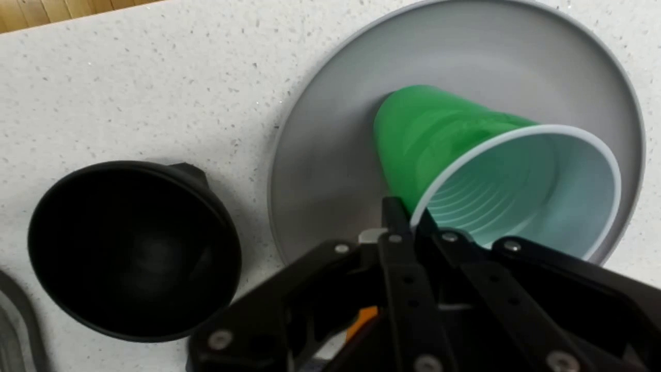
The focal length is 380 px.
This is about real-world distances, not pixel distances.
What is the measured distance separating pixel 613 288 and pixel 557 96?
198mm

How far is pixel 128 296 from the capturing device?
0.867 feet

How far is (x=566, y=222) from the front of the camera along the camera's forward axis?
0.174 m

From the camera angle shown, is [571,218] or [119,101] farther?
[119,101]

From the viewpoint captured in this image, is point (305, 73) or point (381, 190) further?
point (381, 190)

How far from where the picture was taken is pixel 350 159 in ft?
0.883

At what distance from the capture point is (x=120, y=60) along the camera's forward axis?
244 millimetres

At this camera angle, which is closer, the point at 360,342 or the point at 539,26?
the point at 360,342

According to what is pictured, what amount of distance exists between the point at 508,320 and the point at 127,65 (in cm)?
26.0

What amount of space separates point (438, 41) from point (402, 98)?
0.164ft

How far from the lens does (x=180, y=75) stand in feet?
0.815

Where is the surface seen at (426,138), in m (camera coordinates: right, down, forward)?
(0.040, -0.019, 0.164)

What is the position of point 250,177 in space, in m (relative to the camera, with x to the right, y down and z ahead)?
(-0.061, -0.003, 0.274)

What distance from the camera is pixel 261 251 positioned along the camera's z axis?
296 mm

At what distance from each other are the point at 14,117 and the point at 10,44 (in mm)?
48

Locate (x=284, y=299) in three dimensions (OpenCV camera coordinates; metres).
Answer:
(-0.013, 0.031, 0.097)

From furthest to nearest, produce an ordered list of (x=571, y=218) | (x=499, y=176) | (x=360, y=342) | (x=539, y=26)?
1. (x=539, y=26)
2. (x=499, y=176)
3. (x=571, y=218)
4. (x=360, y=342)

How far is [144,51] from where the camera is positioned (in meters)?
0.242

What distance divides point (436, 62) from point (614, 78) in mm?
120

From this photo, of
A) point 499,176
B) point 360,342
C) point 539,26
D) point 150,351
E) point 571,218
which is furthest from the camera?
point 150,351

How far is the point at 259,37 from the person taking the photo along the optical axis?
0.794ft

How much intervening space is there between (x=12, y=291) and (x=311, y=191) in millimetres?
241

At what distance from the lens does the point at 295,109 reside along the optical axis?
24.4 centimetres
